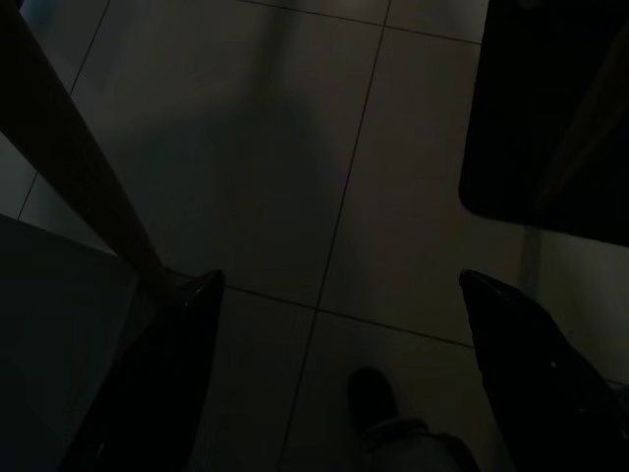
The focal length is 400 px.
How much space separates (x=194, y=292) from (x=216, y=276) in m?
0.014

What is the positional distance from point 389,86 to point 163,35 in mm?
501

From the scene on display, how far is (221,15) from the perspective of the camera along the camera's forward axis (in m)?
0.847

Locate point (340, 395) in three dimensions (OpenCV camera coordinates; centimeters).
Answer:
(4.2, 25.7, 63.3)

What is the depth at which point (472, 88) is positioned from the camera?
76.7 cm

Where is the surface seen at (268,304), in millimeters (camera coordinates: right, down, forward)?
(-78, 116, 677)

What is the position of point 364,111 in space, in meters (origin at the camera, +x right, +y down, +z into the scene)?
(0.097, -0.245, 0.768)

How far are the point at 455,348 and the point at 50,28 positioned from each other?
3.443 ft

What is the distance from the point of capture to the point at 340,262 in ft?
2.263

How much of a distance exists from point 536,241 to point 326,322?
393mm

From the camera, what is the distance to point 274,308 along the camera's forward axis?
2.215ft

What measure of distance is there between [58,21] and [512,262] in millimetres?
1055

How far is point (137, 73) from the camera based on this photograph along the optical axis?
2.729 feet

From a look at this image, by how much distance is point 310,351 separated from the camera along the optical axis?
65.3 cm

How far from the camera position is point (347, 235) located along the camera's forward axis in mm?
703

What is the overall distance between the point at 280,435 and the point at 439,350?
0.291 meters

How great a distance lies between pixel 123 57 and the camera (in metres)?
0.836

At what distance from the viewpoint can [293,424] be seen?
0.624m
